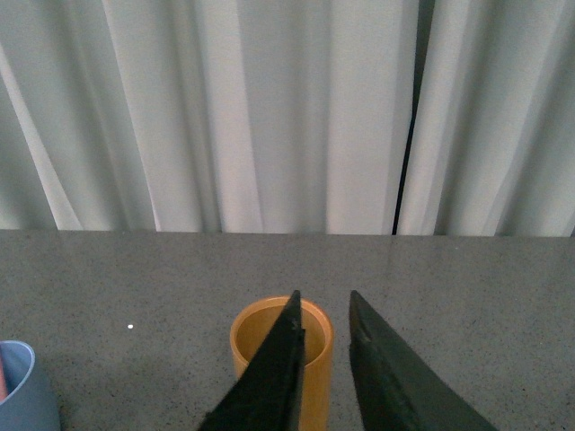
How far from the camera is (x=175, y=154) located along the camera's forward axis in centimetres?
58.3

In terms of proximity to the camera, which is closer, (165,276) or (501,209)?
(165,276)

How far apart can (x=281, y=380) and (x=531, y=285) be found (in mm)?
582

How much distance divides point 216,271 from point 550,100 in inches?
22.77

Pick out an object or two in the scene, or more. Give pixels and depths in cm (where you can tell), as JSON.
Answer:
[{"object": "blue cup", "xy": [23, 390], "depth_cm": 28.0}, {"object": "holder", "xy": [254, 345]}, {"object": "curtain", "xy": [409, 136], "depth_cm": 58.6}]

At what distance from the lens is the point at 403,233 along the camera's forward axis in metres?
0.65

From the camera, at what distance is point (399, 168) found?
23.33 inches

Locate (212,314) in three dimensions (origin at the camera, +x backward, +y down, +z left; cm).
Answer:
(-47.6, 12.6, 10.1)

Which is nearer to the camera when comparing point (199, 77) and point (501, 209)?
point (199, 77)

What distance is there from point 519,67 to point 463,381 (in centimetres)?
42.3

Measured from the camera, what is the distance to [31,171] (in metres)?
0.63

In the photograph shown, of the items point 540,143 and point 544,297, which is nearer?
point 544,297

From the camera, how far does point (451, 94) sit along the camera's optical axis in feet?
1.67

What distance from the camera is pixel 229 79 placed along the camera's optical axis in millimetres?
506

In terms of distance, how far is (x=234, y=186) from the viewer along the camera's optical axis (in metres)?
0.61

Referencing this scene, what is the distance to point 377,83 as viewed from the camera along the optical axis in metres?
0.50

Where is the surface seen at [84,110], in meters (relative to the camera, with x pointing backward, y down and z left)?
(-0.575, -0.178, 0.331)

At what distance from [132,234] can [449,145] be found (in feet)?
1.87
